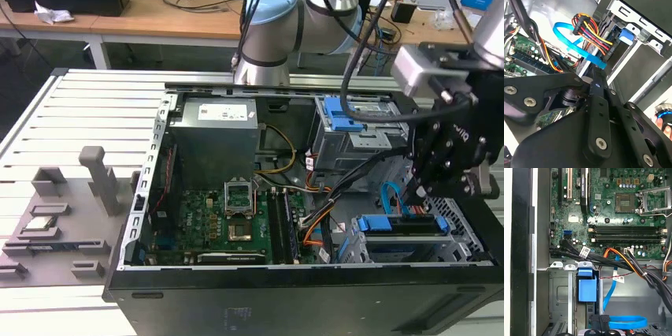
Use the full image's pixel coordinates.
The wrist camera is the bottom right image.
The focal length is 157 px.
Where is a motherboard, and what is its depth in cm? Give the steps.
Location: (622, 209)
Endpoints: (550, 212), (658, 212)
Size in pixels = 658 − 550 = 108 px
Physical size ≈ 22.7 cm
Depth = focal length × physical size ÷ size in pixels = 157 × 22.7 ÷ 108 = 33.0 cm
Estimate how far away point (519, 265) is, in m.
0.172
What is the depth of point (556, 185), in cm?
33.5
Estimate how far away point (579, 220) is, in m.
0.334
